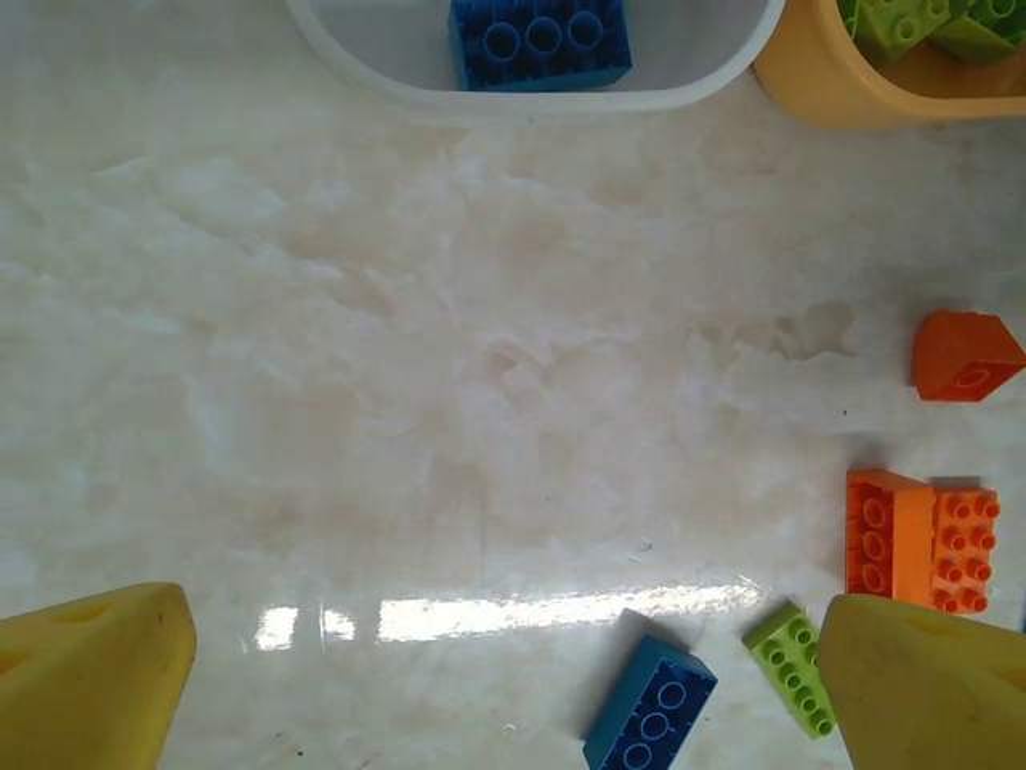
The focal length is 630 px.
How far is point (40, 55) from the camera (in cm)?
22.9
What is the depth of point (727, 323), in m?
0.284
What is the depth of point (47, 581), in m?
0.252
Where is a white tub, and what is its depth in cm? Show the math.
Location: (529, 100)
Edges: (323, 59), (752, 59)
Apparent size = 752 - 323 = 429 px
True size ≈ 13.7 cm
Distance from the camera = focal length · true size / apparent size = 630 · 13.7 / 429 = 20.1 cm
